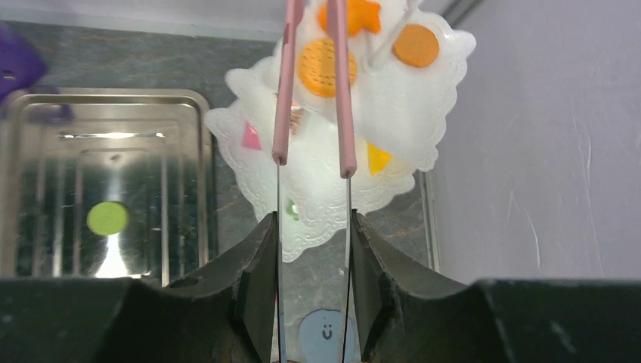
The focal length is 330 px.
the orange pastry located at [415, 48], width
Give it in centimeters.
=> Just about 3.7 cm.
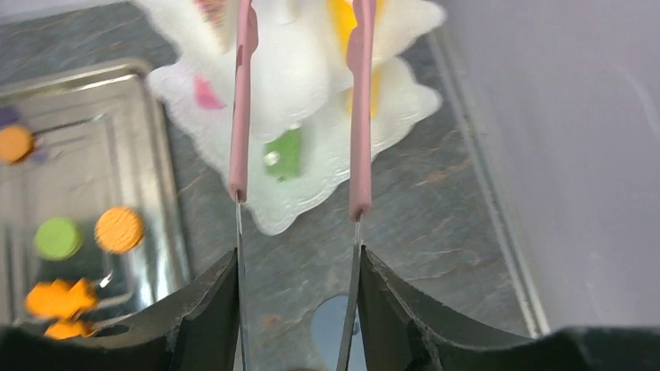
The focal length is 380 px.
the round orange pastry located at [119, 228], width
Give it in centimeters.
=> Just about 5.2 cm.
